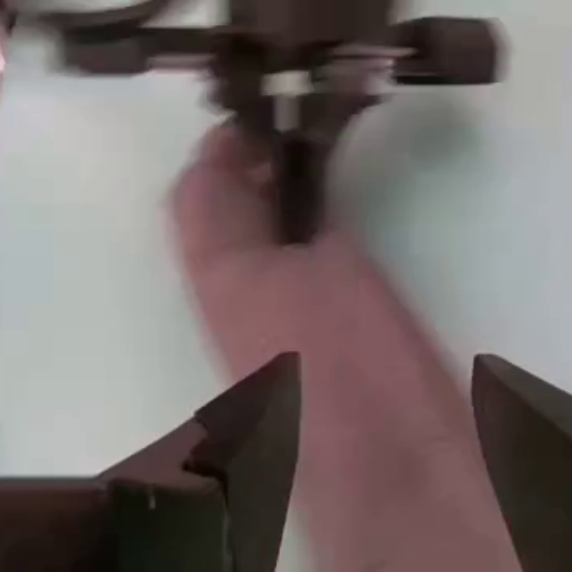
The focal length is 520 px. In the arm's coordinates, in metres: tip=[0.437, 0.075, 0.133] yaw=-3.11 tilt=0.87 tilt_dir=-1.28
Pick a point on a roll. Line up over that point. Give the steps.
Roll: pixel (334, 350)
Spot straight below the gripper: (446, 460)
Offset right in the picture ~ -0.046 m
Offset up in the picture ~ 0.050 m
Picture right, in the arm's axes = (cos(yaw), sin(yaw)) = (cos(-3.11), sin(-3.11)) = (-1.000, -0.032)
Picture up, in the arm's axes = (-sin(yaw), cos(yaw)) = (0.032, -1.000)
Move = offset right * picture right + offset up * picture up = -0.046 * (-1.000, -0.032) + 0.050 * (0.032, -1.000) = (0.048, -0.049) m
Goal = tip + move = (0.437, 0.075) + (0.048, -0.049) = (0.485, 0.026) m
Distance to move = sqrt(0.048**2 + (-0.049)**2) = 0.069 m
Already lined up (within 0.02 m)? 0.069 >= 0.02, so no
